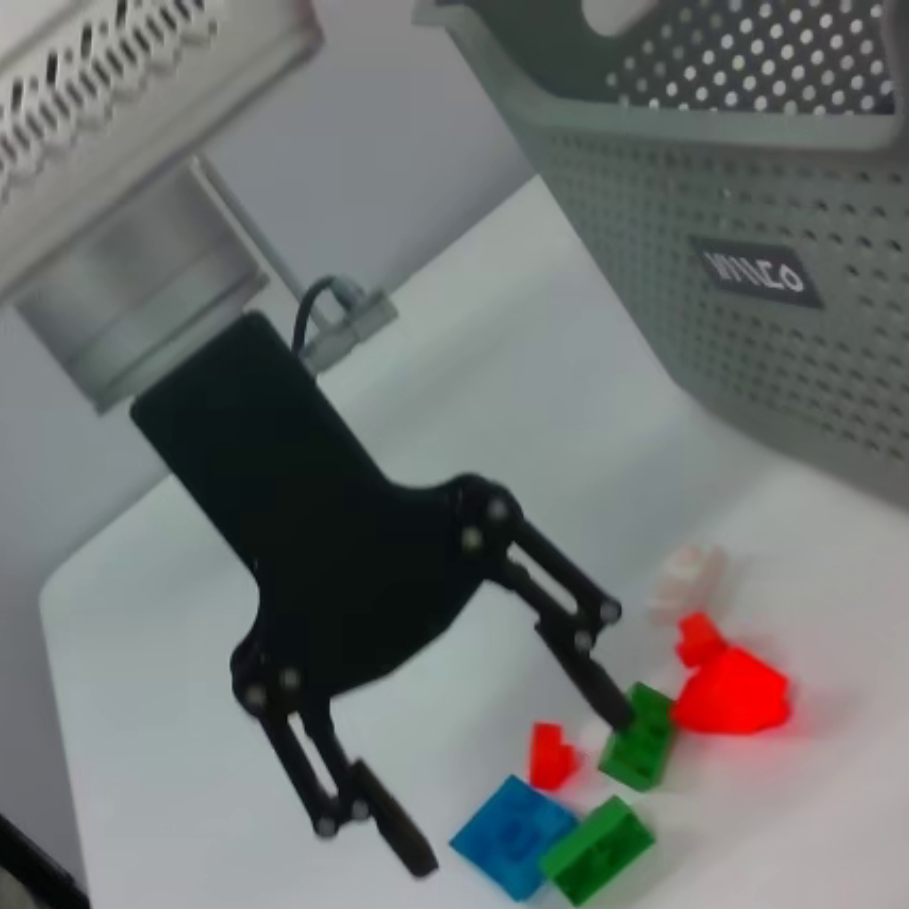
The estimate for the length of the green block at (612, 835) is 3.1 cm.
As far as I can tell, the red block at (552, 756) is 42.2 cm from the camera.
Relative to the camera, the blue block at (518, 824) sits at a depth of 40.9 cm.
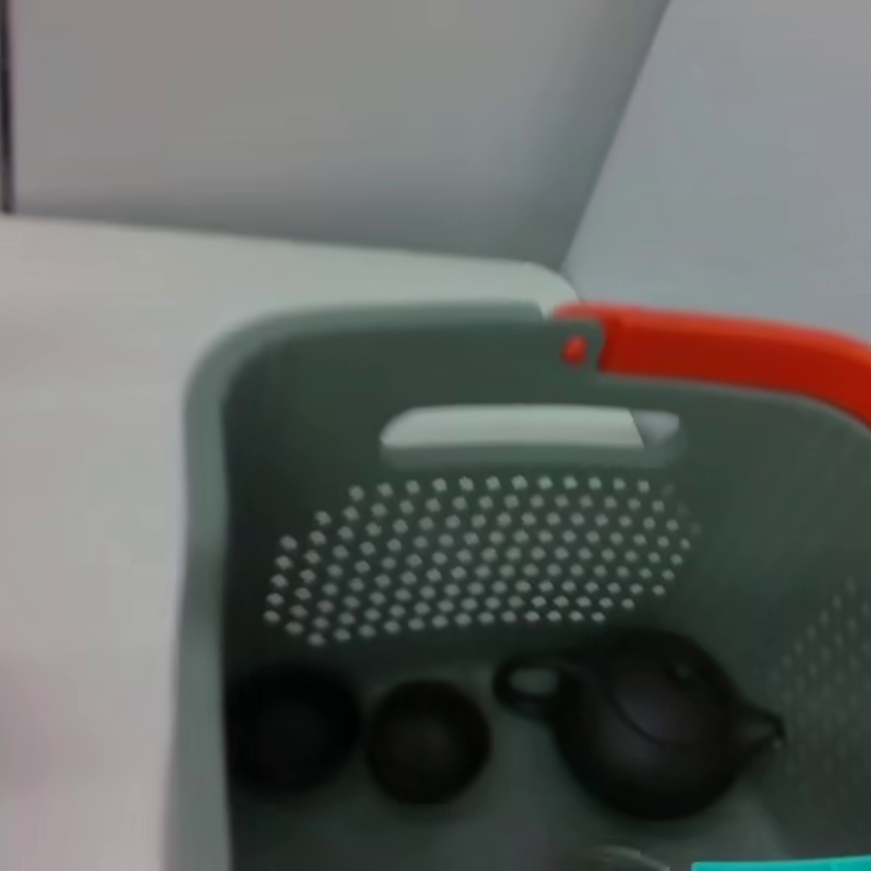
As far as I can tell, the dark teapot at (652, 724) is 41.8 cm from the camera.
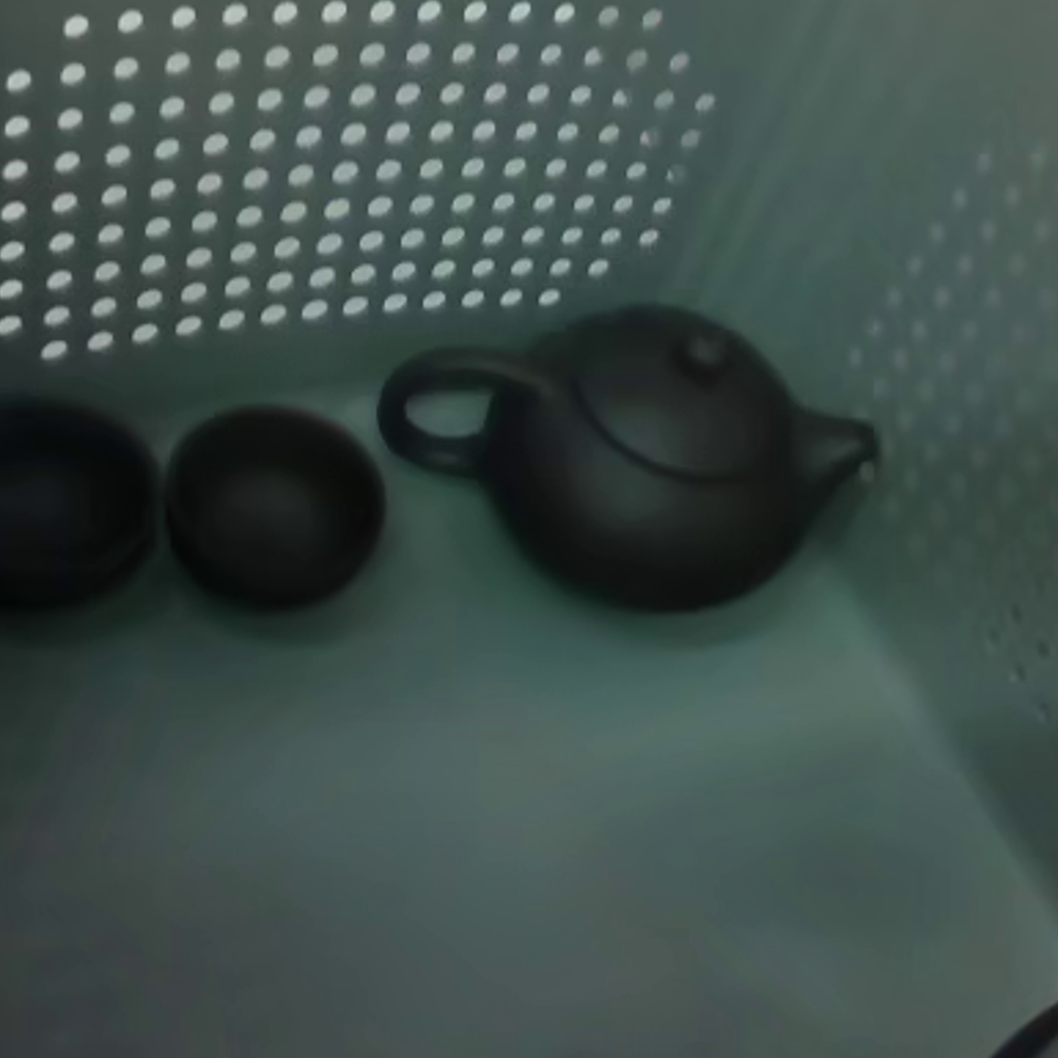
As far as I can tell, the dark teapot at (652, 463) is 37.0 cm from the camera.
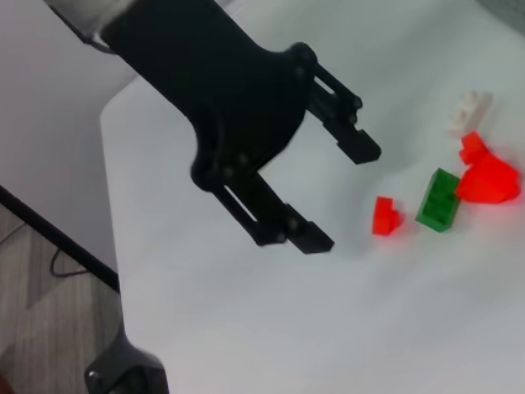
As far as I can tell, the red block at (386, 220) is 41.3 cm from the camera.
